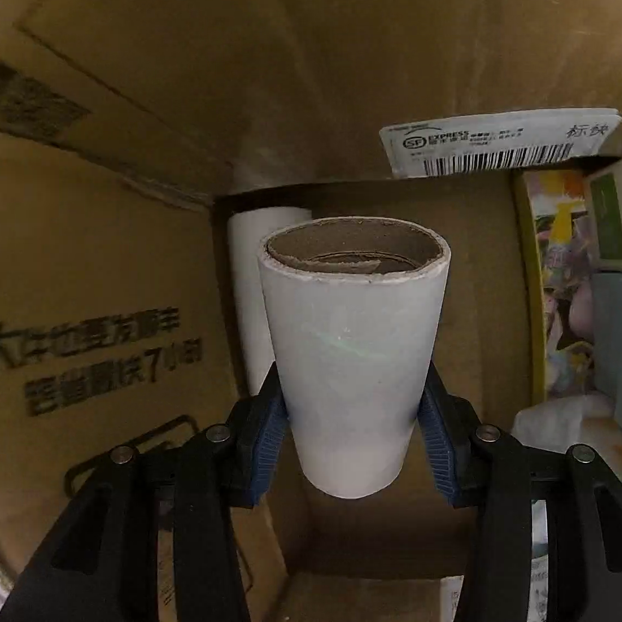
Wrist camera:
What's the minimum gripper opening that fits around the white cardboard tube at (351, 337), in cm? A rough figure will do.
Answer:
Around 4 cm across.
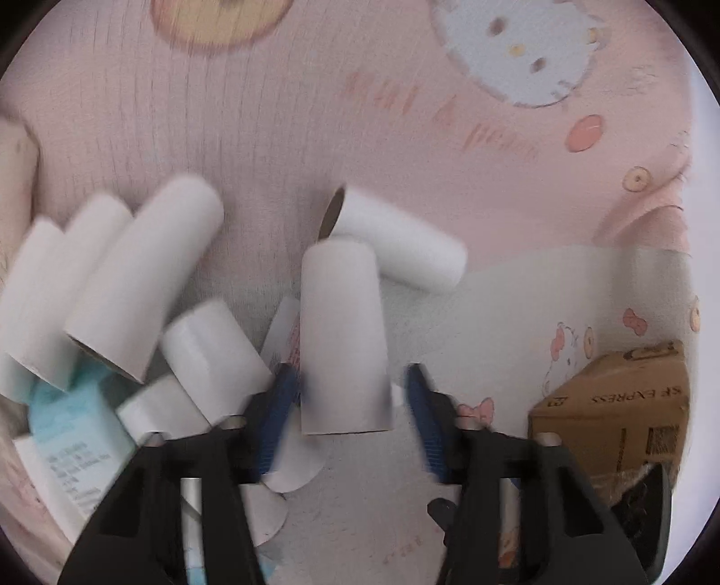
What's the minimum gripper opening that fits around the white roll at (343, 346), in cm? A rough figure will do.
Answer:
Around 4 cm across.
